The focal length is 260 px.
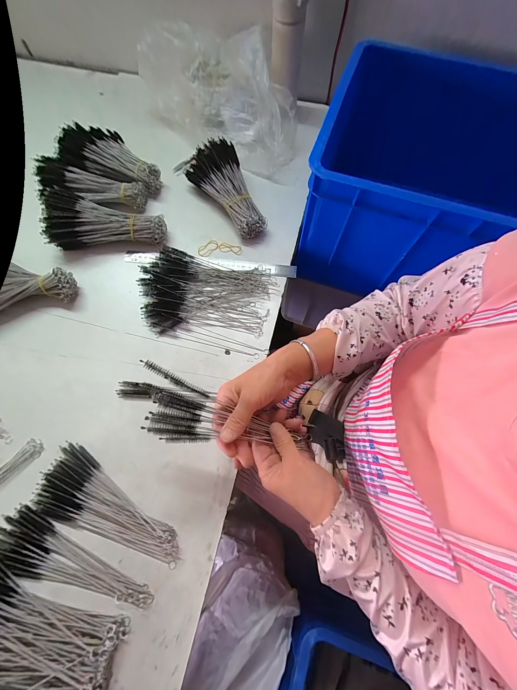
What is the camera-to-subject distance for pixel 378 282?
1.696ft

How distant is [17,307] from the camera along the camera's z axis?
18.38 inches

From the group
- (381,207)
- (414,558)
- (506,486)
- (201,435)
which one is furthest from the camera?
(381,207)

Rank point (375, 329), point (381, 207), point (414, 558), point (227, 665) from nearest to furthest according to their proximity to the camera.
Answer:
point (414, 558) < point (375, 329) < point (381, 207) < point (227, 665)

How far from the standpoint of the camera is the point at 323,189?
38.7 cm

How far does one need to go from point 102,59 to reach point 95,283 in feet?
2.327

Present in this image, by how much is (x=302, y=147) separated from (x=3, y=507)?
2.860 feet

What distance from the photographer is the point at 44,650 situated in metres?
0.301

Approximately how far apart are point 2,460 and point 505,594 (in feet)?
1.840

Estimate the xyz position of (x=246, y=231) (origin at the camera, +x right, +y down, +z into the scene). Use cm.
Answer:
(-2.3, -21.7, 50.3)

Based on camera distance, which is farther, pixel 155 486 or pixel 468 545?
pixel 155 486

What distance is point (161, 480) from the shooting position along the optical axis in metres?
0.378

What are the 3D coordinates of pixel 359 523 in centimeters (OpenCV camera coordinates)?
(10.4, 18.3, 27.1)

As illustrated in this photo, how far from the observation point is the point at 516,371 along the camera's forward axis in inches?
6.80

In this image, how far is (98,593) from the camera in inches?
13.05

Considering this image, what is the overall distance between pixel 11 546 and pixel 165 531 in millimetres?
196

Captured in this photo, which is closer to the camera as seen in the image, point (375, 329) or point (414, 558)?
point (414, 558)

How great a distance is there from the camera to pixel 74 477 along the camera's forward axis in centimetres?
37.2

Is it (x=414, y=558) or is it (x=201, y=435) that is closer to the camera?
(x=414, y=558)

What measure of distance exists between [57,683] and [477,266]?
0.622 metres

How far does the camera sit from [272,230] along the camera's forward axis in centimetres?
53.6

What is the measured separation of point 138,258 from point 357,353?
432 millimetres

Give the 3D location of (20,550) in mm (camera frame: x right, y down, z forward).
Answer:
(-308, 266, 341)
